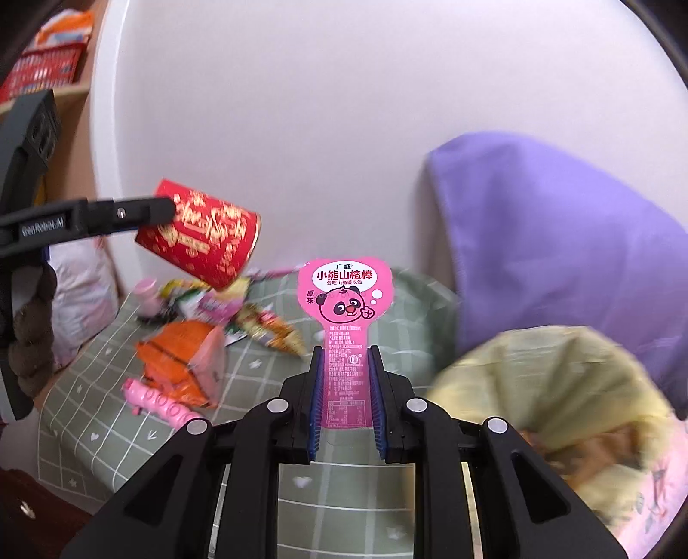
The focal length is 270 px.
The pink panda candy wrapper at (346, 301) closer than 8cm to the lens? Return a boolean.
false
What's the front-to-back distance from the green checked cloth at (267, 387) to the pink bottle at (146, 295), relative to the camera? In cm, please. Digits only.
7.3
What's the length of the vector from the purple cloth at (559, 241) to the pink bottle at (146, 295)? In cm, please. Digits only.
63.2
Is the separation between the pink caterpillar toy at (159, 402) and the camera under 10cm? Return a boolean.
false
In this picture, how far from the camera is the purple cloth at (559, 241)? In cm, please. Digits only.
23.9
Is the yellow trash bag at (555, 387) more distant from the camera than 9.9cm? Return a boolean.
true
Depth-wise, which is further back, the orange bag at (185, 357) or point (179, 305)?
point (179, 305)
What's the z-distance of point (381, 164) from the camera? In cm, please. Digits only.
34.4
